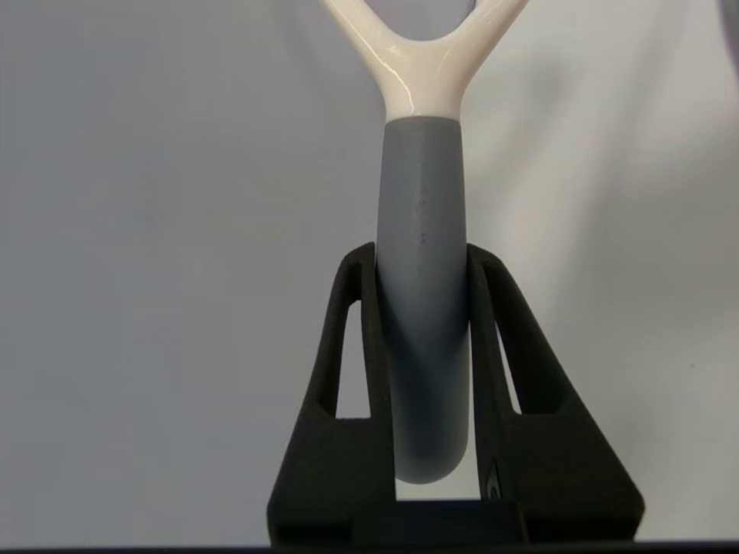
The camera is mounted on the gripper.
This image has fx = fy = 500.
Q1. In this photo, does pixel 738,236 lie less than 300 mm from the point the shot was taken from?
A) Yes B) No
A1. A) Yes

Q2. Tell me the distance from the viewpoint to the peeler @ 421,253.
A) 106 mm B) 72 mm
A2. A) 106 mm

Q3. Please determine how far apart pixel 550,258 and the peeler @ 421,253 are.
A) 57 mm B) 121 mm
A3. B) 121 mm

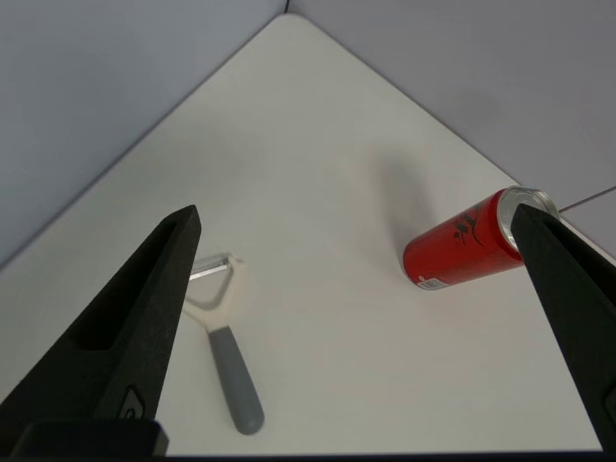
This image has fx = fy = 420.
Q4. In this photo, does the cola can @ 472,240 lie less than 130 mm from the point the shot was taken from?
A) Yes B) No
A4. B) No

Q5. Tell me the distance from the viewpoint to pixel 492,212.
A) 175 mm B) 284 mm
A5. B) 284 mm

Q6. Please determine how far apart pixel 160,304 and the peeler @ 221,333 are.
A) 260 mm B) 169 mm
A6. A) 260 mm

